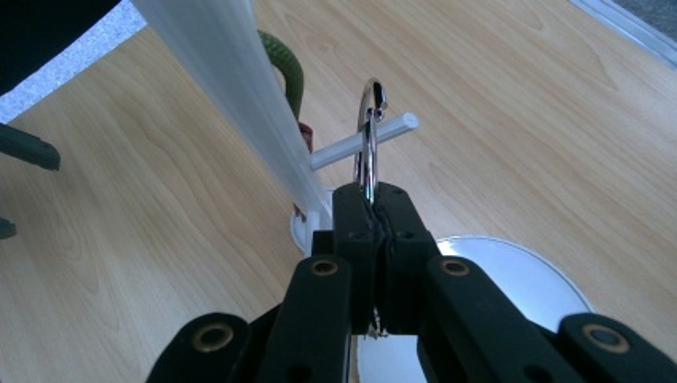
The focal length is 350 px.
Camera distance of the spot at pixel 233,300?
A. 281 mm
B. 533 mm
A.
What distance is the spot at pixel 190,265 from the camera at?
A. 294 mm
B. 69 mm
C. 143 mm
A.
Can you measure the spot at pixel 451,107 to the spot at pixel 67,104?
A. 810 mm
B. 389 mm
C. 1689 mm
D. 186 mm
B.
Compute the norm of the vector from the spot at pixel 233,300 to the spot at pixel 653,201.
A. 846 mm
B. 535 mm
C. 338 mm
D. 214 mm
C.
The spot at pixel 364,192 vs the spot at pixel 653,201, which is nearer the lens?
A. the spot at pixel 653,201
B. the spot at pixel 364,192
B.
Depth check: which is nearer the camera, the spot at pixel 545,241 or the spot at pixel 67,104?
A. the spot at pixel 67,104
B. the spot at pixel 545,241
B.
